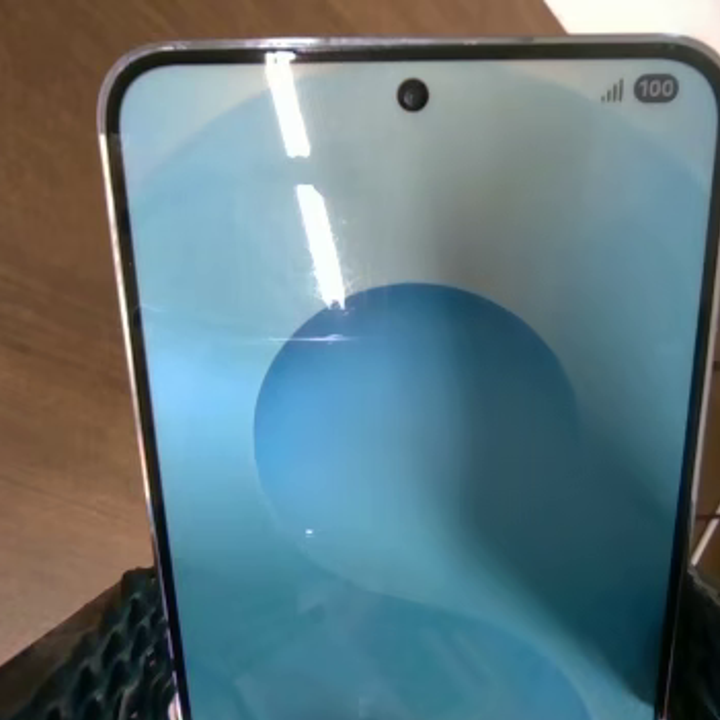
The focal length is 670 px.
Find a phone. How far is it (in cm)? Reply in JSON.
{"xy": [417, 214], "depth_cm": 7.8}
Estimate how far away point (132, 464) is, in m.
0.377
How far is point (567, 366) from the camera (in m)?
0.082
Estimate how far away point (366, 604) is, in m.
0.091
